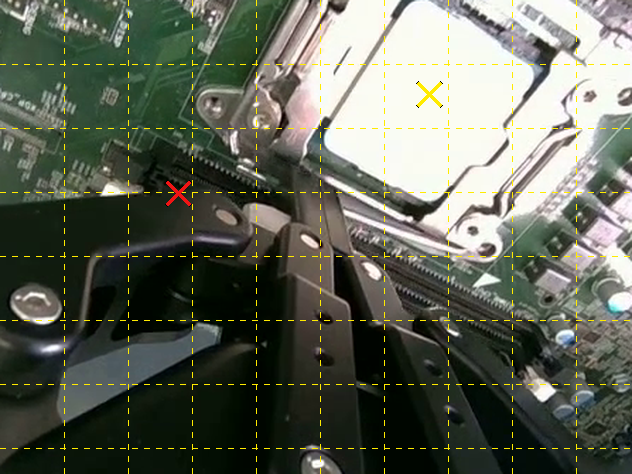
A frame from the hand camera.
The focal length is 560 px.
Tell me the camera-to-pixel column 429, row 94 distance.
That's 14.3 centimetres.
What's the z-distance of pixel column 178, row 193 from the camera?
I'd say 10.9 centimetres.
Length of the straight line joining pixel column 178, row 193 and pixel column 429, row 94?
Estimated: 7.0 centimetres.
